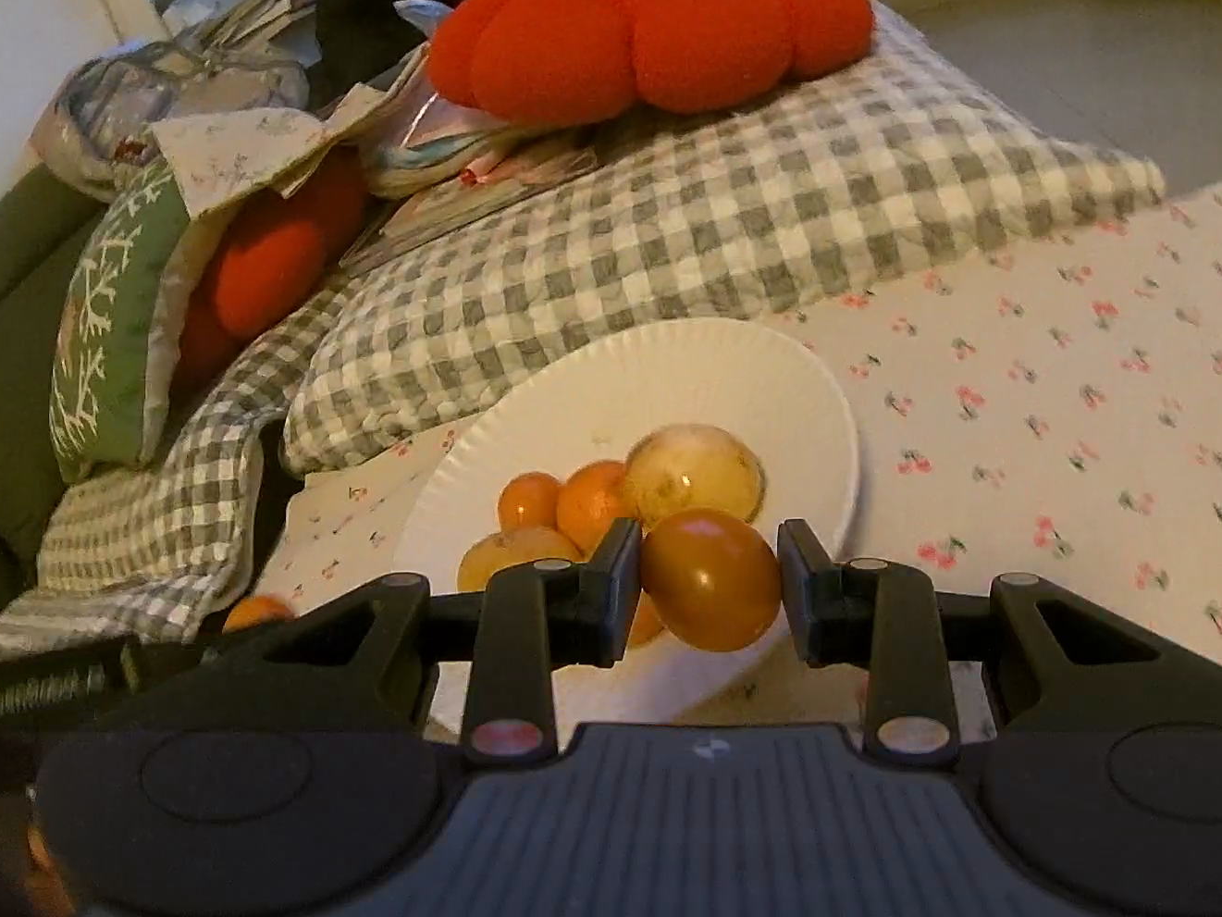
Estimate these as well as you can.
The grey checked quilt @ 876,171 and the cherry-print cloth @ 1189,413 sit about 20.8 cm from each other.
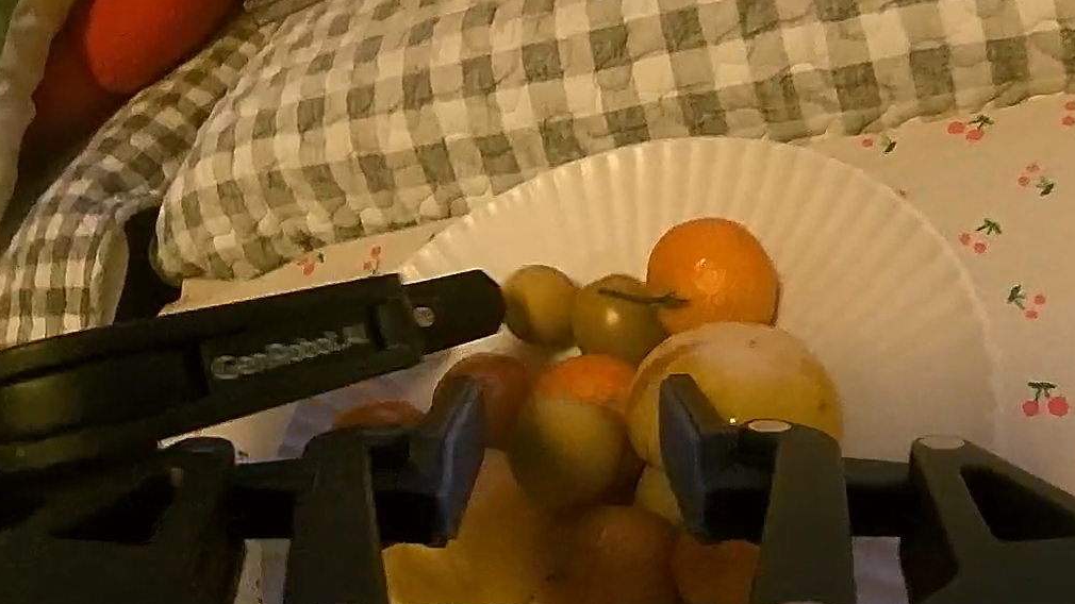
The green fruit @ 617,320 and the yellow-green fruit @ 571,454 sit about 5.3 cm from each other.
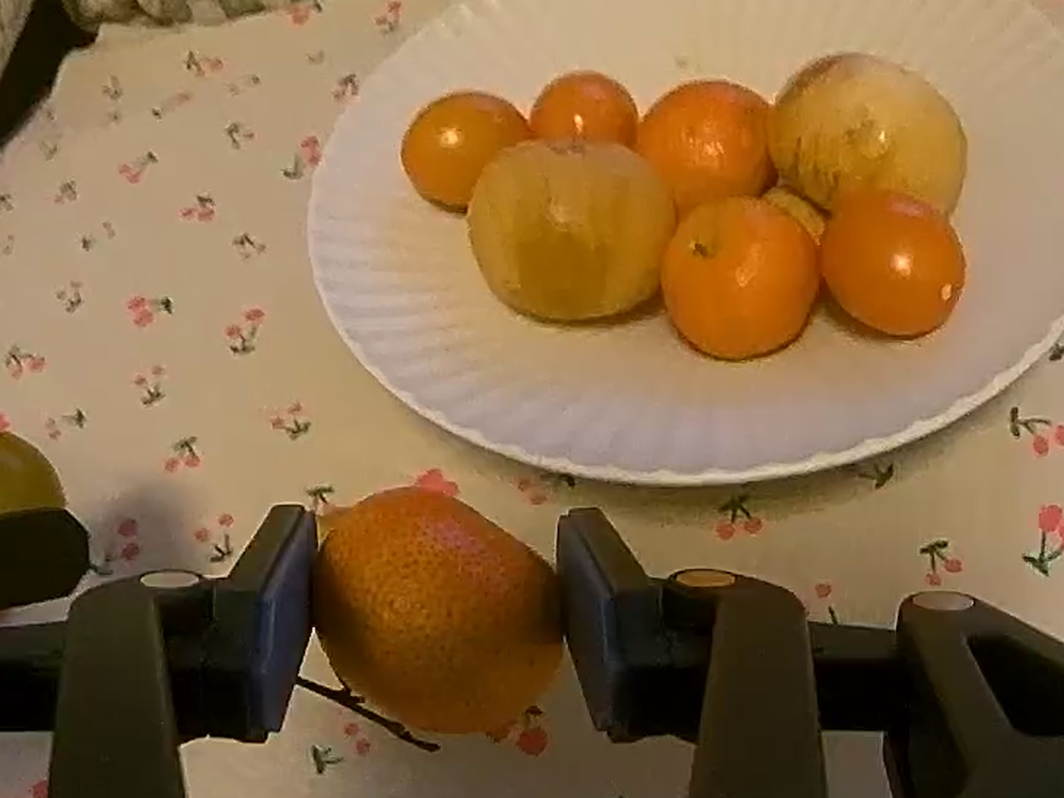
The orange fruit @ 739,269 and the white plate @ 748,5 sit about 12.8 cm from each other.
